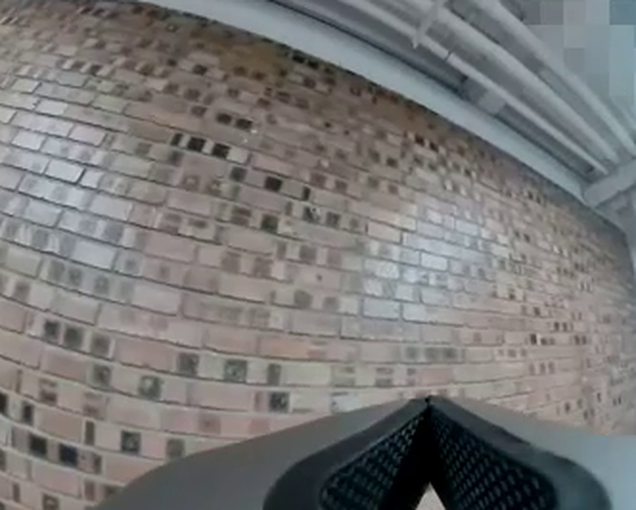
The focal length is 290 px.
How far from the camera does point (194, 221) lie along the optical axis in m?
0.757

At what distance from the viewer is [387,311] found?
2.635 feet

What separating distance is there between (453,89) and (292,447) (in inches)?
76.22

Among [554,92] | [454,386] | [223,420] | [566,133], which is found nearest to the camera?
[223,420]

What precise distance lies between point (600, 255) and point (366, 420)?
2.213 metres

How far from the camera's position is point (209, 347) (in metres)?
0.668

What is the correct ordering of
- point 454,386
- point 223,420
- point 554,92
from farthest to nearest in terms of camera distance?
point 554,92
point 454,386
point 223,420

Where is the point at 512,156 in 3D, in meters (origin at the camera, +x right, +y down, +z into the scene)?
(1.063, -0.580, 1.328)

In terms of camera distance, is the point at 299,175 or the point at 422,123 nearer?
the point at 299,175

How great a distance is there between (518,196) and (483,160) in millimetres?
273

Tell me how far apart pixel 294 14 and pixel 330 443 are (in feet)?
5.271

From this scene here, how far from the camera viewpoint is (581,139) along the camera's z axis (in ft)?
4.252

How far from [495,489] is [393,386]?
750 millimetres

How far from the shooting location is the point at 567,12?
74.8cm

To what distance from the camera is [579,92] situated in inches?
37.70

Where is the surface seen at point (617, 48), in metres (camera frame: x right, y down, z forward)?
(1.690, -1.332, 0.881)

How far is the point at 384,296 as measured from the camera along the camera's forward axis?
0.818 meters

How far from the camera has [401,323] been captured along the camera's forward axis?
800 millimetres

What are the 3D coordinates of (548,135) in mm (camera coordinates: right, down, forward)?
(1583, -895, 1520)

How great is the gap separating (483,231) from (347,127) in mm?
677

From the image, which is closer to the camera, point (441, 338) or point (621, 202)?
point (441, 338)

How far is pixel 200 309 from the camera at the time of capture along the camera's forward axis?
69.1 cm

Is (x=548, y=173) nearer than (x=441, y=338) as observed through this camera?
No
